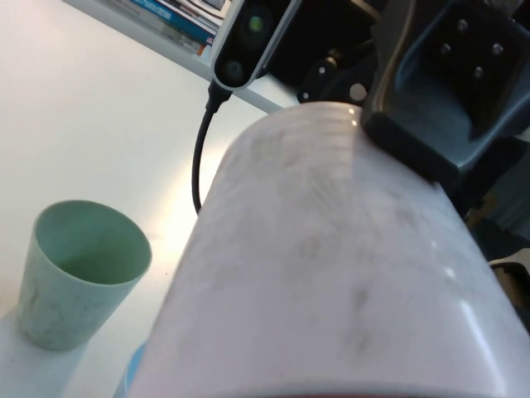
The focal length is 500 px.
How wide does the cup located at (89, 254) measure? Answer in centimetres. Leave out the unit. 7.3
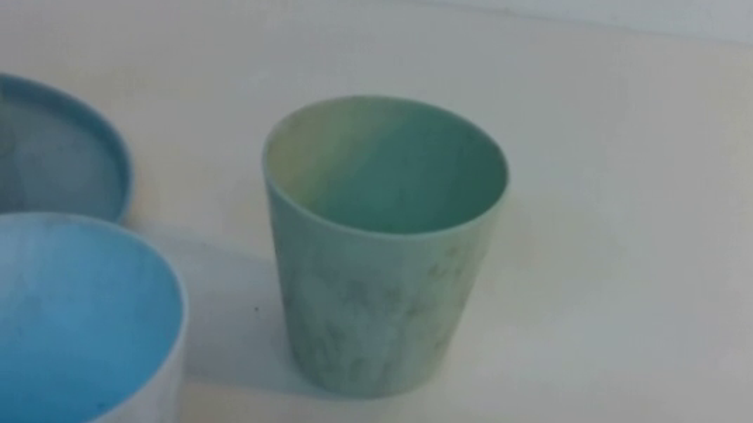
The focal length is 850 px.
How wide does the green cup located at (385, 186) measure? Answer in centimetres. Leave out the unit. 6.8
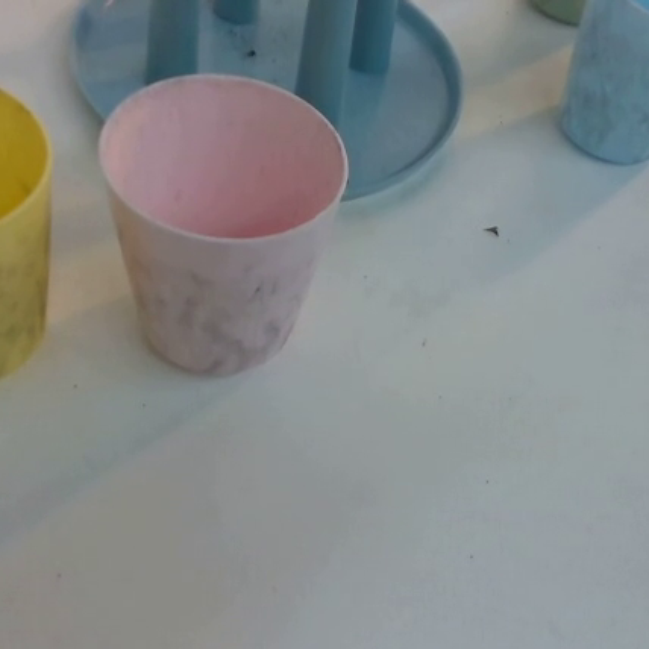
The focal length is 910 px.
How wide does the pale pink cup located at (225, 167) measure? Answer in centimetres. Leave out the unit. 7.4
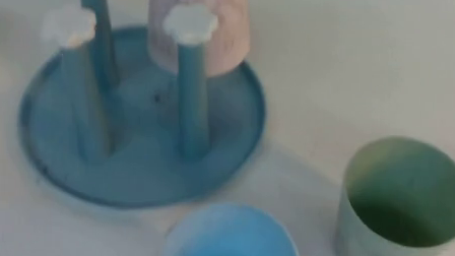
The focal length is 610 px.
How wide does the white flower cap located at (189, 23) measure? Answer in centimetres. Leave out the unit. 3.2
